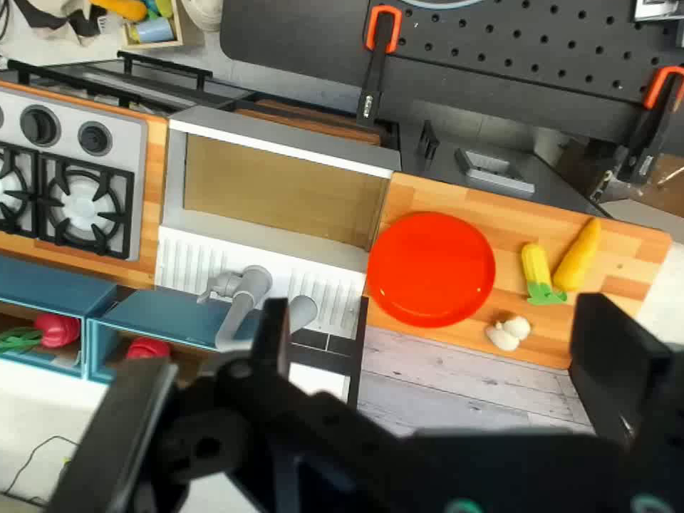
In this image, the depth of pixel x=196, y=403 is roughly 11 centimeters.
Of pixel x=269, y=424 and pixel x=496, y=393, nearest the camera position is pixel x=269, y=424.
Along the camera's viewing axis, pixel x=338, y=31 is 52 centimeters out.
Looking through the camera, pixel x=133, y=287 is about 85 centimeters away.
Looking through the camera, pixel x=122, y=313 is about 74 centimeters away.
